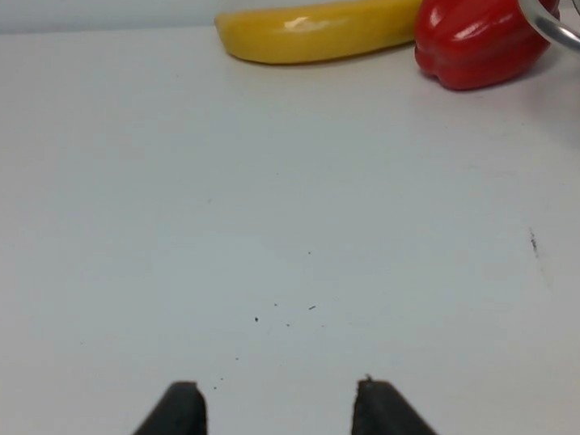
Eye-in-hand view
What's the z-distance of pixel 35,158 from the camera?
421 mm
At what distance from the camera does pixel 559,103 appear?
438 mm
Roughly how far is pixel 463,179 from pixel 1,103 in the actual scene?
296 mm
Who's farther from the camera here, pixel 449,32 or pixel 128,54?
Pixel 128,54
